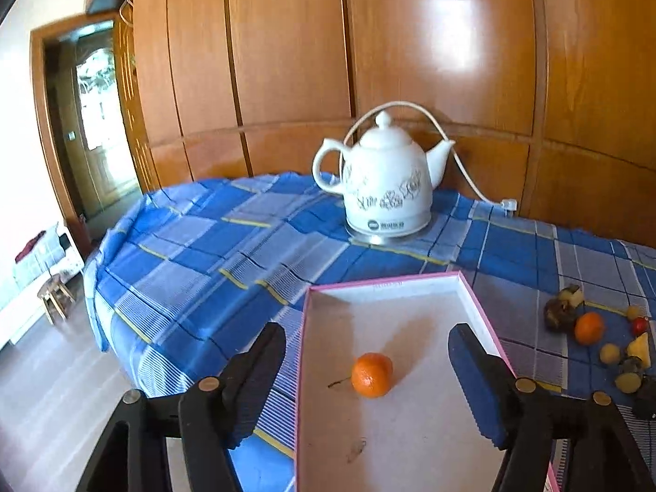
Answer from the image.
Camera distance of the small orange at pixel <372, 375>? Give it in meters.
0.222m.
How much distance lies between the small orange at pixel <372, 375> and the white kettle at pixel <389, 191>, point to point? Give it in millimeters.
270mm.
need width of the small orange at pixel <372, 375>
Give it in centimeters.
3.6cm.
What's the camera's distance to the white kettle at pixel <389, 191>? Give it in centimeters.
41.2cm.
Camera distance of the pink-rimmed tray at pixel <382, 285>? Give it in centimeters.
33.7cm.
